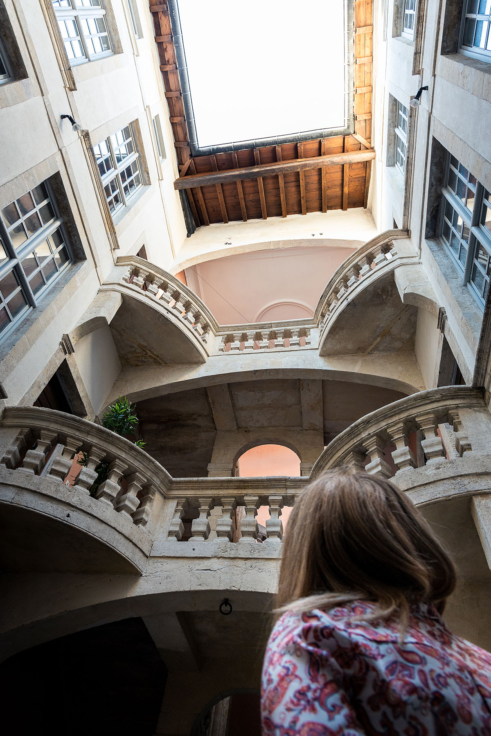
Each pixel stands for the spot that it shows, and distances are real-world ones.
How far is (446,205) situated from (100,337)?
238 inches

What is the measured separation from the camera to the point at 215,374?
30.8 feet

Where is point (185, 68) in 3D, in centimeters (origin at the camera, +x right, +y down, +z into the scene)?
(-166, -824, 1391)

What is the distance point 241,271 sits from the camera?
16.2 m

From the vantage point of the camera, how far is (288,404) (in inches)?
408

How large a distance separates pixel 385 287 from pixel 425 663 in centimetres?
774

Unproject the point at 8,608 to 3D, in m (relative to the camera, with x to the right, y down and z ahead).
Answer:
(-2.60, 2.65, 5.55)

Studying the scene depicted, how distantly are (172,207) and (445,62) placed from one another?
9.12 meters

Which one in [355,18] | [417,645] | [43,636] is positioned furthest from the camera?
[355,18]

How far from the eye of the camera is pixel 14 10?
687cm

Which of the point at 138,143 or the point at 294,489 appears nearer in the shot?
the point at 294,489

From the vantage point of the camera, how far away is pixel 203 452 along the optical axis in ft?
36.7

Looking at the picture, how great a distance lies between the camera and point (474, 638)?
16.8ft

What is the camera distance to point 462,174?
6.39 meters

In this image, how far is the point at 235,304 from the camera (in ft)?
55.9

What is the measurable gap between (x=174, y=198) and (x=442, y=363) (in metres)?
9.75

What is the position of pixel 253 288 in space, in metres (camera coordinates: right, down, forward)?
(0.28, -2.61, 16.67)

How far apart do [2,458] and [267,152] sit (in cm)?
1199

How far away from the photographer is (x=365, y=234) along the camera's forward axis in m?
13.5

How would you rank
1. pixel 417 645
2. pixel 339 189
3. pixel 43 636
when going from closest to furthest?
pixel 417 645 < pixel 43 636 < pixel 339 189

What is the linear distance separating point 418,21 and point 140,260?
5809 mm

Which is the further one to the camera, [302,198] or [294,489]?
[302,198]
